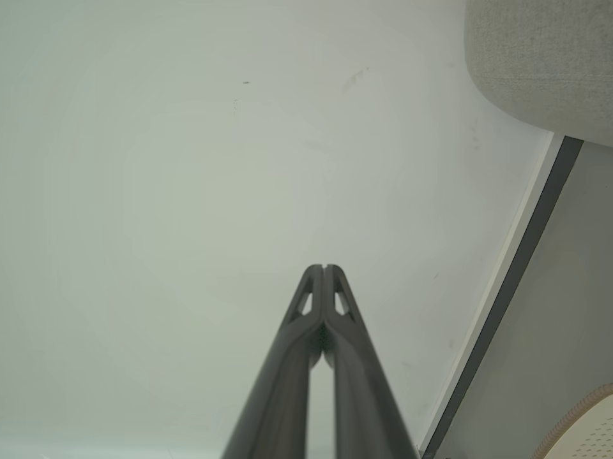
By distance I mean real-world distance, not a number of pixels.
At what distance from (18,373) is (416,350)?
3.265 ft

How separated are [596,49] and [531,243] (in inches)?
20.14

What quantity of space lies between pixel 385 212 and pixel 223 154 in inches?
12.00

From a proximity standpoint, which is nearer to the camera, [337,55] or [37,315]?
[337,55]

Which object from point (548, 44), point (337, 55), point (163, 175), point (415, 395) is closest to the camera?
point (548, 44)

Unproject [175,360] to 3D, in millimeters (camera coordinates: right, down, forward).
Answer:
(-314, 314, 734)

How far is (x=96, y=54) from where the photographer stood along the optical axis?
0.485 meters

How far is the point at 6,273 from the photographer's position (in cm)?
63.9

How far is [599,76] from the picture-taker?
0.177 meters

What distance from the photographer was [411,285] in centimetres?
63.5

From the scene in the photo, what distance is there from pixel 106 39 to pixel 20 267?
18.93 inches

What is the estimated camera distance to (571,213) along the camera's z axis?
540 millimetres

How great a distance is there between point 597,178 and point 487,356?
489 mm

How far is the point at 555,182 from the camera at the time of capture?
53.2cm

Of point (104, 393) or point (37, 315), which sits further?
point (104, 393)

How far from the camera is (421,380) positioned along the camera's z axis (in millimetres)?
745

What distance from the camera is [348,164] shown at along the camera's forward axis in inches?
21.36

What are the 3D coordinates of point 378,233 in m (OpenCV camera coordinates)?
(0.138, 0.006, 0.591)

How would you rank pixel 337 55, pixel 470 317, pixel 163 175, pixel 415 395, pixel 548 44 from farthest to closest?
pixel 415 395
pixel 470 317
pixel 163 175
pixel 337 55
pixel 548 44

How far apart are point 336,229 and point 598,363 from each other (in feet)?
1.644

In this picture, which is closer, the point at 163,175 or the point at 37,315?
the point at 163,175

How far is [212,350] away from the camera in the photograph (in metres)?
0.720

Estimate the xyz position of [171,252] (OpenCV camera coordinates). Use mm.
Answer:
(-264, 46, 619)
